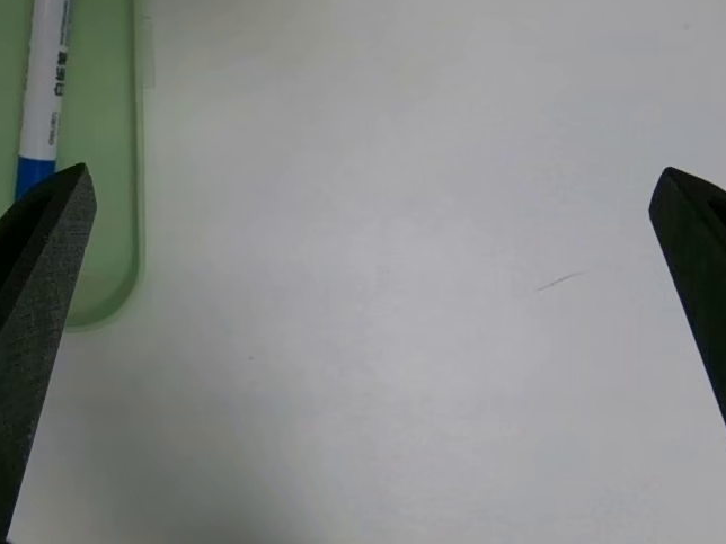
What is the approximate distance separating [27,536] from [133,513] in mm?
54

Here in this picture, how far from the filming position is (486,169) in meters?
0.348

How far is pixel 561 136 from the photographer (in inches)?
13.78

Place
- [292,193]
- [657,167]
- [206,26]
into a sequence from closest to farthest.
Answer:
[206,26], [292,193], [657,167]

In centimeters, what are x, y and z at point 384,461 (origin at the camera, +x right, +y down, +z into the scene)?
(1.0, 9.5, 37.8)

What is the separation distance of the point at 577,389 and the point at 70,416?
25.2 centimetres

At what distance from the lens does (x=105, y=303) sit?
33.4 cm

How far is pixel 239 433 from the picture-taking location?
0.363 metres

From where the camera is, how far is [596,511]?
0.404 meters

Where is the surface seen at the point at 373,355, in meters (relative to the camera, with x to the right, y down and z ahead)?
(0.004, 0.040, 0.363)

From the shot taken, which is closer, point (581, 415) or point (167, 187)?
point (167, 187)

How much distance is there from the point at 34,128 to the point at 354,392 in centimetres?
19.3

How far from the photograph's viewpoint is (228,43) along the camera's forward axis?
316mm

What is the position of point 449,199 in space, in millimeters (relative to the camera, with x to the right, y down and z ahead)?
(40, -35, 349)

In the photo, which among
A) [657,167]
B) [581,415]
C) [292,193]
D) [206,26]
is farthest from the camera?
[581,415]

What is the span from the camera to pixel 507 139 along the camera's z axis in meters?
0.346

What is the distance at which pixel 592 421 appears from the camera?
0.390 metres

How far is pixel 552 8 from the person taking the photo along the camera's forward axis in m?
0.335

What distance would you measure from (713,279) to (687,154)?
28.4 cm

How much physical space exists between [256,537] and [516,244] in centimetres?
19.8

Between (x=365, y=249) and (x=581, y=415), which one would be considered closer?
(x=365, y=249)

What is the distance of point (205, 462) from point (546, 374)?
176mm
